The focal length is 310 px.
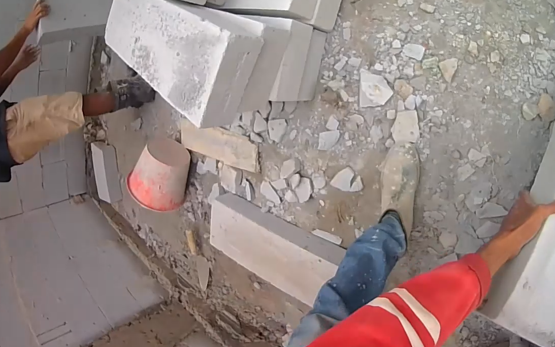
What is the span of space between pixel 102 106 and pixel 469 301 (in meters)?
1.38

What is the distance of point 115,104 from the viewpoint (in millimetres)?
1230

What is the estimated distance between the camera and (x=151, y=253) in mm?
1689

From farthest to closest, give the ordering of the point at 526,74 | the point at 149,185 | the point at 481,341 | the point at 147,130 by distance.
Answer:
the point at 147,130 → the point at 149,185 → the point at 481,341 → the point at 526,74

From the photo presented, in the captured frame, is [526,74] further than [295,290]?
No

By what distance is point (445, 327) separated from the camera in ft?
0.97

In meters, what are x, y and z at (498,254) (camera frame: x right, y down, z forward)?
(0.301, 0.115, 0.342)

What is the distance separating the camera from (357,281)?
587mm

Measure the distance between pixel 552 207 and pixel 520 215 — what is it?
0.06 m

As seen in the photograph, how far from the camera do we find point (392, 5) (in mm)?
709

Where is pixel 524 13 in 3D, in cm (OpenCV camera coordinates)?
(58.5, -40.8, 51.1)

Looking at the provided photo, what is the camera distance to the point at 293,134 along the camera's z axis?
3.154ft

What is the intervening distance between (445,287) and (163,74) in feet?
2.22

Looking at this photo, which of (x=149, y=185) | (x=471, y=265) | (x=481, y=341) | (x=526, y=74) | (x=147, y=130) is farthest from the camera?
(x=147, y=130)

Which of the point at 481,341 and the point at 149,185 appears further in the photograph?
the point at 149,185

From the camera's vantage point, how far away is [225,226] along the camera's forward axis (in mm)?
1116

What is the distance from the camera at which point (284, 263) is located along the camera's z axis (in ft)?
3.18

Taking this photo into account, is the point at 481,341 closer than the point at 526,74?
No

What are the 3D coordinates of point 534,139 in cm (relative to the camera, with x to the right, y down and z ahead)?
(62.5, -8.8, 57.1)

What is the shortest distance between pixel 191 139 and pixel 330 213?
0.68 metres

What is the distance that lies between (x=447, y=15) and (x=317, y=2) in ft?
1.11

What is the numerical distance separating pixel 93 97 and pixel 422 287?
1308mm

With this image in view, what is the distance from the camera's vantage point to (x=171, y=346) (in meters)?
1.21
